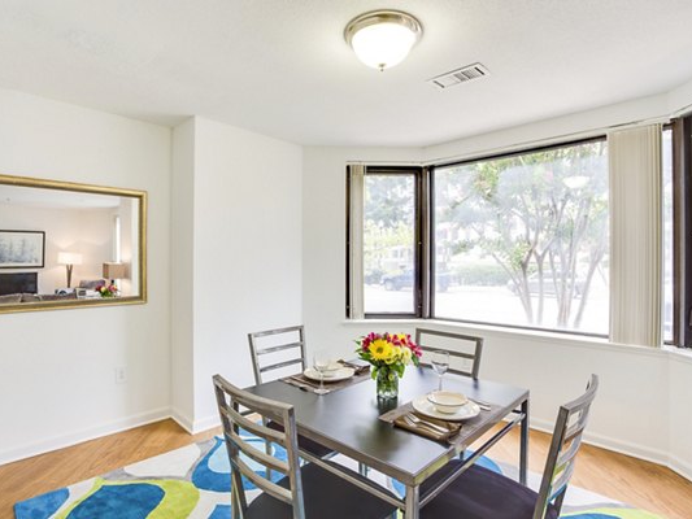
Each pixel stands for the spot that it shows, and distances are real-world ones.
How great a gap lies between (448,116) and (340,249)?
5.05 ft

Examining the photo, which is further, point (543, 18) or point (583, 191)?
point (583, 191)

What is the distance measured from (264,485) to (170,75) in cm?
229

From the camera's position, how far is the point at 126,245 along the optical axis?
305 cm

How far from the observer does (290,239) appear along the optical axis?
3.73 metres

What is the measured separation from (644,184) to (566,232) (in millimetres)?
616

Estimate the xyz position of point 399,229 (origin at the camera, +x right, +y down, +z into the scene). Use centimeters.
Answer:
(53, -31, 394)

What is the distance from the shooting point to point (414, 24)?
1808 mm

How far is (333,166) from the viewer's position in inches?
151

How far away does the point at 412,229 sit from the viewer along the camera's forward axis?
394cm

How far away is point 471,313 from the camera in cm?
369

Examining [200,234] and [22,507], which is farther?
[200,234]

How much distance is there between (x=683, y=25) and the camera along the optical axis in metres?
1.88

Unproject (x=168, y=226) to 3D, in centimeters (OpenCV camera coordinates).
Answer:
(-151, -28, 329)

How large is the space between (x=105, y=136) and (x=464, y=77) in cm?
262

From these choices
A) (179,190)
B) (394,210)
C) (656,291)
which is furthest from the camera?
(394,210)

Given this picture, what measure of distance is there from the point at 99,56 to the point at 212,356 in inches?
85.2

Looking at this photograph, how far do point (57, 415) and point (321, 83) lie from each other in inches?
115

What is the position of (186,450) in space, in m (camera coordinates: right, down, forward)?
(-1.12, 1.34, 2.71)

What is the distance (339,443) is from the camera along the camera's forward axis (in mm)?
1376

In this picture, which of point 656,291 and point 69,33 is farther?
point 656,291

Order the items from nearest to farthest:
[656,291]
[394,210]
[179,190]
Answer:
[656,291] → [179,190] → [394,210]

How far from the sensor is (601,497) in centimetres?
225
